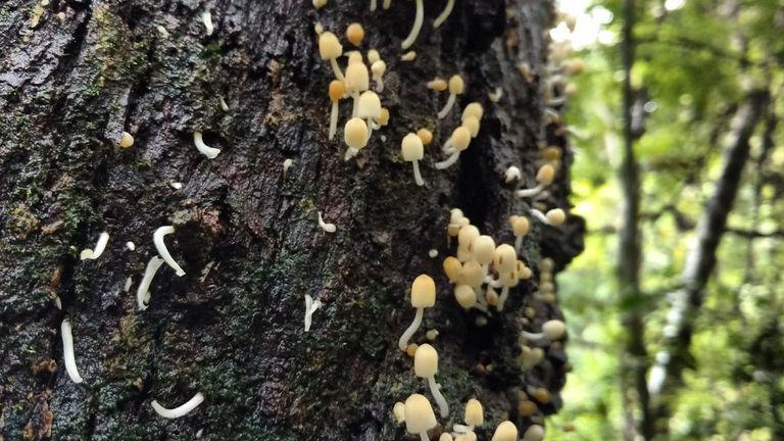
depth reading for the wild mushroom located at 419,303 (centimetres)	24.0
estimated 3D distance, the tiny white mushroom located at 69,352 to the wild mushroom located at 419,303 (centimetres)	11.0
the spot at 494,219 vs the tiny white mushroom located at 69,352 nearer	tiny white mushroom located at 69,352
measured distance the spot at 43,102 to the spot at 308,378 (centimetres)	12.1
